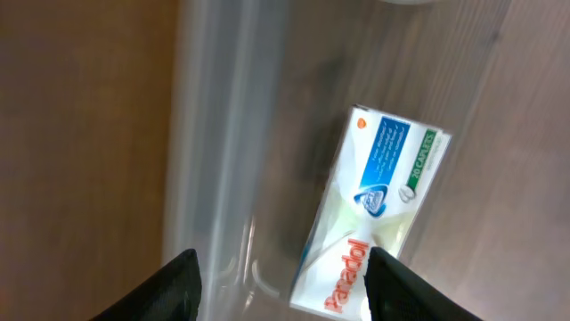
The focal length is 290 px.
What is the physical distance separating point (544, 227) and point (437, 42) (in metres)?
0.129

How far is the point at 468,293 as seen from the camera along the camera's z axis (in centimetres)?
19.1

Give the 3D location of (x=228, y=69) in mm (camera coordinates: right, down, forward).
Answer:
(-34, -55, 173)

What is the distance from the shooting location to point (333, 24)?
158 millimetres

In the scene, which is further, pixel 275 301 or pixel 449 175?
pixel 275 301

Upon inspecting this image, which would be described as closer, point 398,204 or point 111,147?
point 398,204

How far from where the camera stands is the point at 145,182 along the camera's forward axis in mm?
202

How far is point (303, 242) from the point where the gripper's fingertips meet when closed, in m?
0.104

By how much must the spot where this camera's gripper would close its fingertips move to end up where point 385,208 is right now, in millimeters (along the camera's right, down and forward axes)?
(52, -10, 54)

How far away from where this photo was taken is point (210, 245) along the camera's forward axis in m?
0.208

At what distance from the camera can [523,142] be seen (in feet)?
0.527

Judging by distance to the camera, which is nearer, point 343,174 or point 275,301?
point 343,174

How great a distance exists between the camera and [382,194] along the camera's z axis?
14.7 centimetres

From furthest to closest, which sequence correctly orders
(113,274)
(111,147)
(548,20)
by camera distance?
(113,274) → (111,147) → (548,20)

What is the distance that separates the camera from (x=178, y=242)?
0.694 feet

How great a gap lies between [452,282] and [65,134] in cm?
28.3

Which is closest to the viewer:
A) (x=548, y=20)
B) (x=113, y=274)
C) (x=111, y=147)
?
(x=548, y=20)

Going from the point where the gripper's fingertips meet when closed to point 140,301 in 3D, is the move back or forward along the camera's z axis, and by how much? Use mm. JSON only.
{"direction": "back", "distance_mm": 33}

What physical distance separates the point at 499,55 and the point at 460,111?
3.3 cm

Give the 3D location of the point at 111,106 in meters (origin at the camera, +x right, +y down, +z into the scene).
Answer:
(-0.115, -0.036, 0.190)

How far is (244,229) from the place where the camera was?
0.200 meters

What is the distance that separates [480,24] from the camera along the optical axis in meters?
0.148

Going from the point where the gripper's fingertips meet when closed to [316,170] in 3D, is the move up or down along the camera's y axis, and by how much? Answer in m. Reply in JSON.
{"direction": "up", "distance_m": 0.028}

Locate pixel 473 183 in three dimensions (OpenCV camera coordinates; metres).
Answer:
(0.112, 0.013, 0.170)

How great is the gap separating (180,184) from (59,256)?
5.17 inches

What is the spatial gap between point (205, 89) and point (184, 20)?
41 millimetres

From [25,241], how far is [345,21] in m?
0.291
